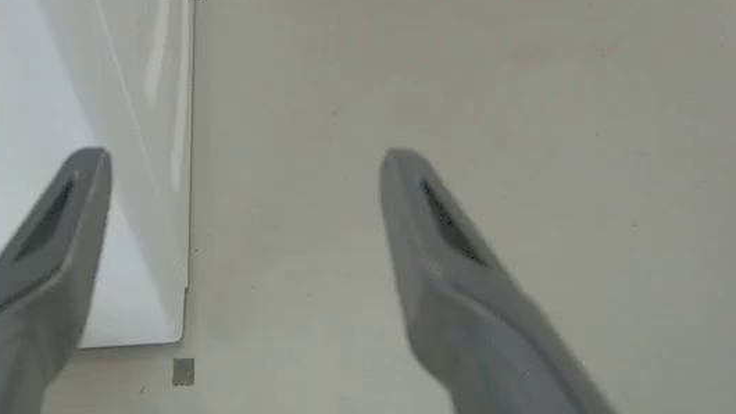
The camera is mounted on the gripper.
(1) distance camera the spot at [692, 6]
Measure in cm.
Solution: 74.6 centimeters.
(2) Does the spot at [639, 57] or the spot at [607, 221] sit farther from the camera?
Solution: The spot at [639, 57].
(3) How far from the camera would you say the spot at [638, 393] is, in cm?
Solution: 52.4 centimeters.
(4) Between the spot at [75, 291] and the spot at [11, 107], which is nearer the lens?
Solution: The spot at [75, 291].
